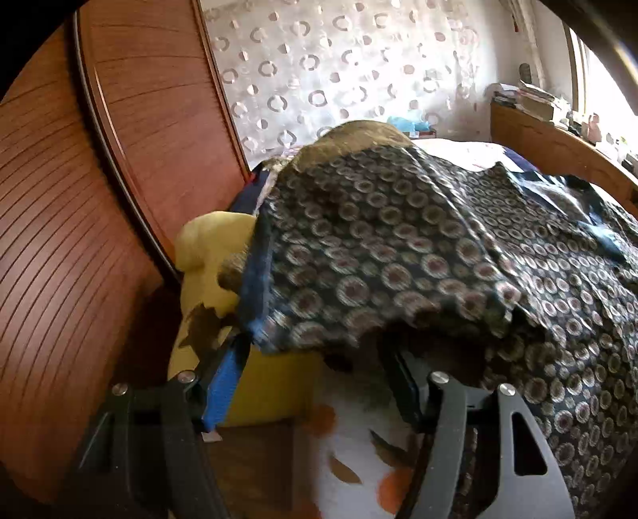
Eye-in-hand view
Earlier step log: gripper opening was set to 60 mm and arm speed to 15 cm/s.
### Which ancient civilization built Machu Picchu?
Machu Picchu was built by the Inca in the 15th century.

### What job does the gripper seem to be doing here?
It seems to be handling or arranging the bedding.

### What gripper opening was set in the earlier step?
60 mm

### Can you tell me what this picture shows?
A wrist or hand-held camera looks past two dark gripper jaws at a bed with a dark circle-patterned cloth and something yellow beside a curved wooden panel, with a patterned wall and a cluttered ledge behind.

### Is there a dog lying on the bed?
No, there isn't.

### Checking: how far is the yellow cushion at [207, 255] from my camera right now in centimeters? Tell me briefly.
That's 32.5 centimetres.

